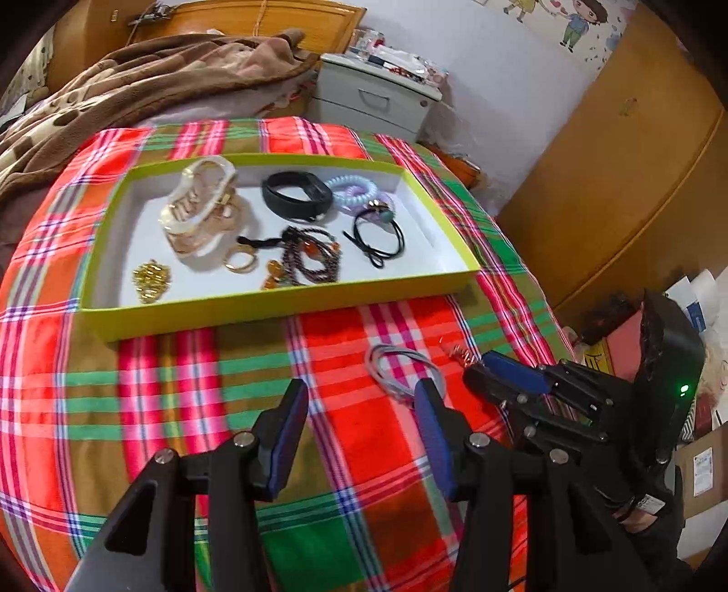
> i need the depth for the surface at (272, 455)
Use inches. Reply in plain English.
2.9 inches.
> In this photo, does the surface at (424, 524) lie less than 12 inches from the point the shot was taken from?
yes
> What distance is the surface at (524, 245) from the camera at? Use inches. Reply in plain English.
Somewhere near 41.1 inches.
